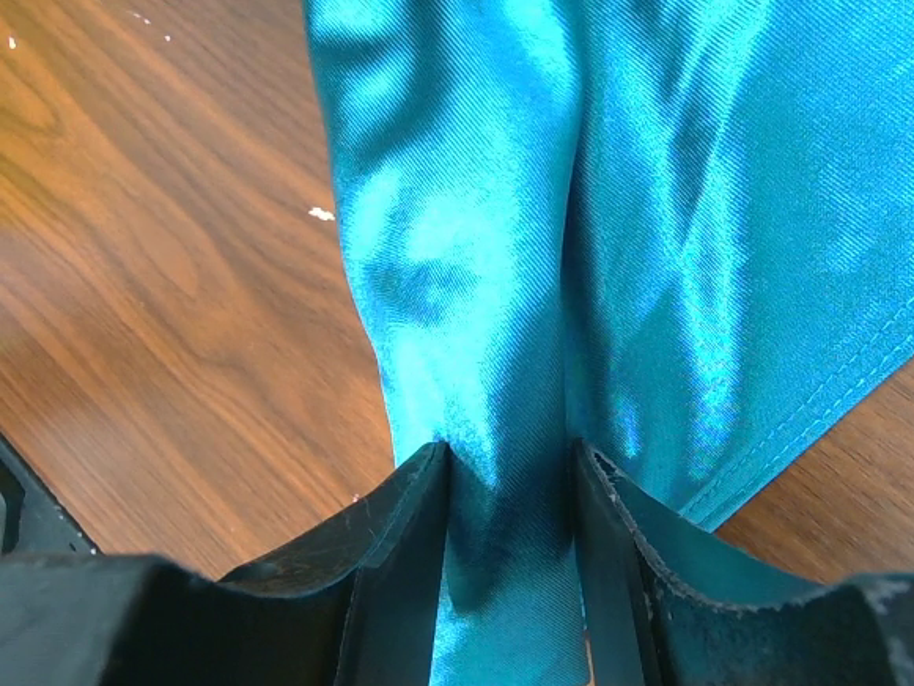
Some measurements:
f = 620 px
Input: How far away from the fingertips is the cloth @ (652,225)? Round it.
Output: About 0.06m from the cloth @ (652,225).
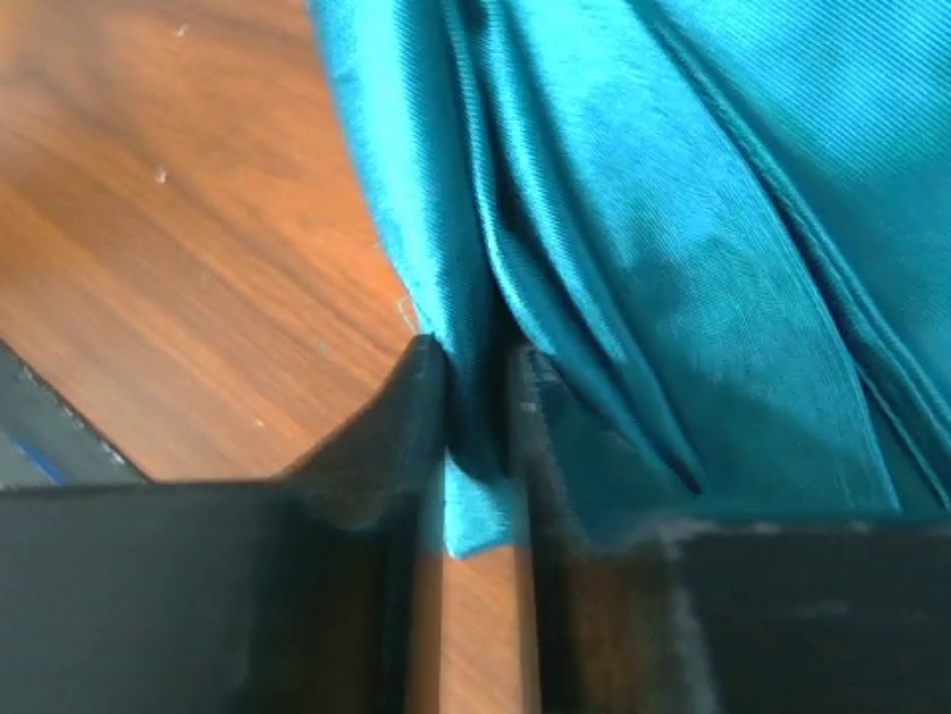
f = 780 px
Input: How far away from the fingertips is the cloth @ (716,64)? Round it.
Output: About 0.07m from the cloth @ (716,64).
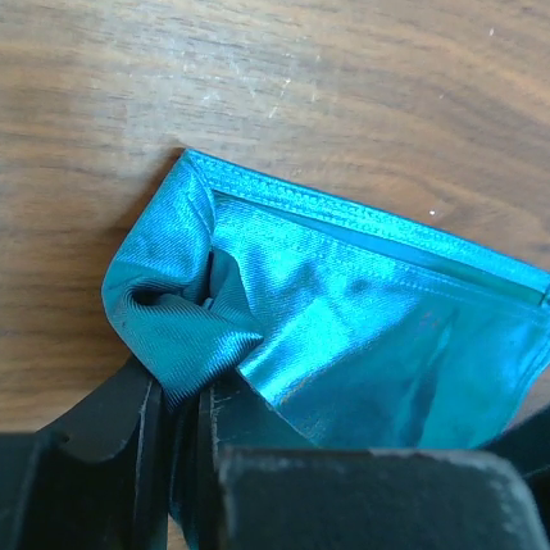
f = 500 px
Input: How far away from the fingertips is the cloth @ (381,330)? Round it.
Output: About 0.07m from the cloth @ (381,330).
